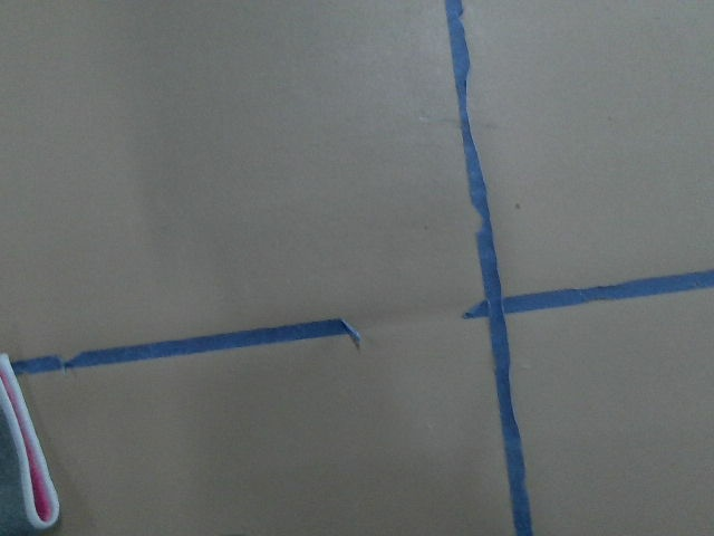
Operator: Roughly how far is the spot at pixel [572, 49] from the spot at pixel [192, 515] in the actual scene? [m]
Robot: 0.365
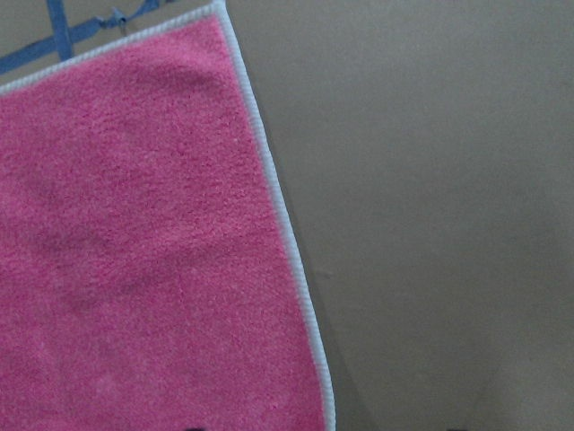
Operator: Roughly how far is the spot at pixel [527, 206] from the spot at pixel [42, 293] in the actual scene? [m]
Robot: 0.249
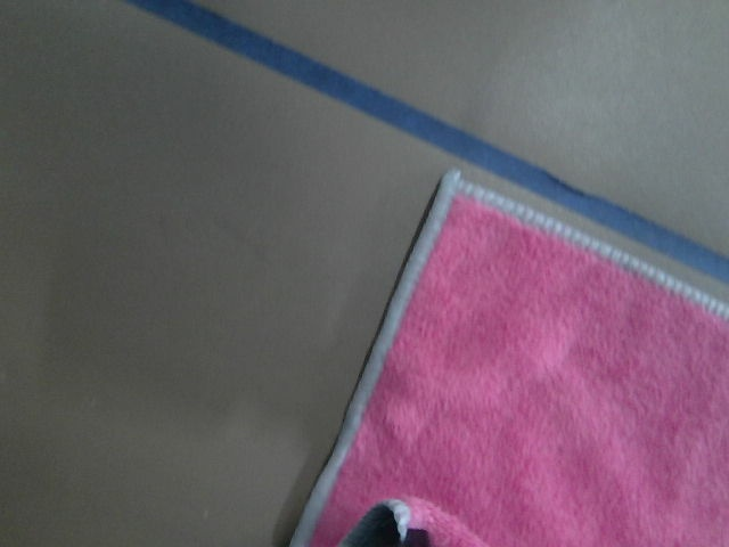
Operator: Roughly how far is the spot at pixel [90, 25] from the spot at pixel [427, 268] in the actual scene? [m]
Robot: 0.151
